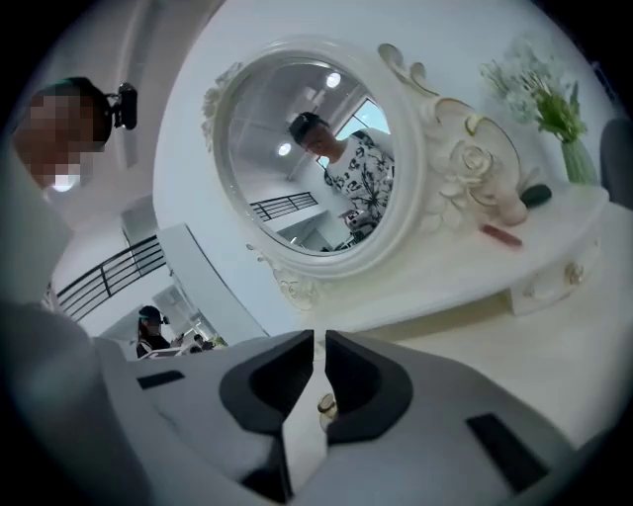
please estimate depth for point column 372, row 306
26.8 cm
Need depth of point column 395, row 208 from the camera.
22.6 cm
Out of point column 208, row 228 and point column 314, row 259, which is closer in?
point column 314, row 259
